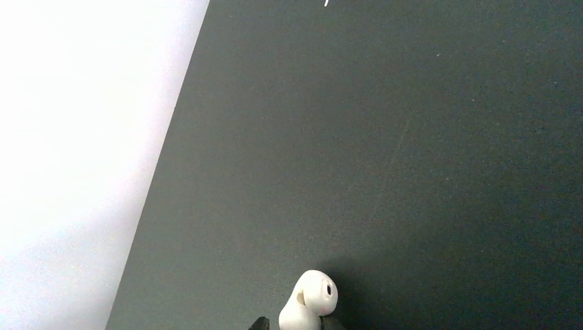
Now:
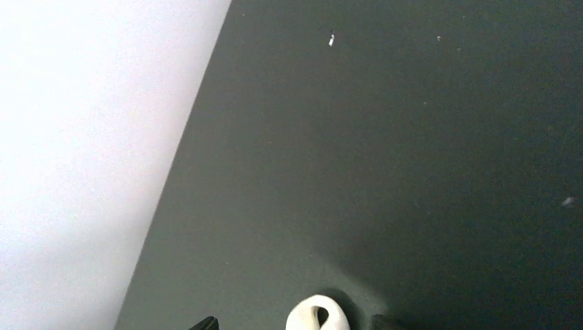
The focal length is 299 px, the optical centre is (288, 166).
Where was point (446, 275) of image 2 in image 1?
[473, 250]
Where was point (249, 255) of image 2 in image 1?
[242, 242]
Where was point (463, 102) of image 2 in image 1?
[486, 48]
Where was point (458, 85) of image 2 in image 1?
[479, 30]
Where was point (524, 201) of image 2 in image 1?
[571, 156]
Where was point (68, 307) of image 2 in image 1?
[55, 307]
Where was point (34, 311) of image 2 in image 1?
[19, 313]
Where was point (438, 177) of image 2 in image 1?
[459, 137]
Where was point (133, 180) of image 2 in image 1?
[119, 172]
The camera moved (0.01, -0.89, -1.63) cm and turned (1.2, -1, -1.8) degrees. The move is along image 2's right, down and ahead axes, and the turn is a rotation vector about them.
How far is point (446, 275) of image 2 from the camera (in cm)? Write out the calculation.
Same point in image 1: (473, 250)
Lens distortion: small
Without the rotation = (473, 250) rotated by (-1.2, 1, 1.8) degrees = (479, 264)
Shift in x = 479 - 446 = 33 px
Pixels from centre = 479 - 288 = 191 px
Depth = (focal length * move right - pixels from centre * move ahead) / shift = (299 * 0.01 - 191 * (-1.63)) / 33 = (2.99 - (-311.33)) / 33 = 314.32 / 33 = 9.5 cm
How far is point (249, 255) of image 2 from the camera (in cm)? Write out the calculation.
Same point in image 1: (242, 242)
Lens distortion: small
Without the rotation = (242, 242) rotated by (-1.2, 1, 1.8) degrees = (245, 247)
Shift in y = 247 - 255 = -8 px, too small to triangulate
Depth by eye ≈ 17.7 cm
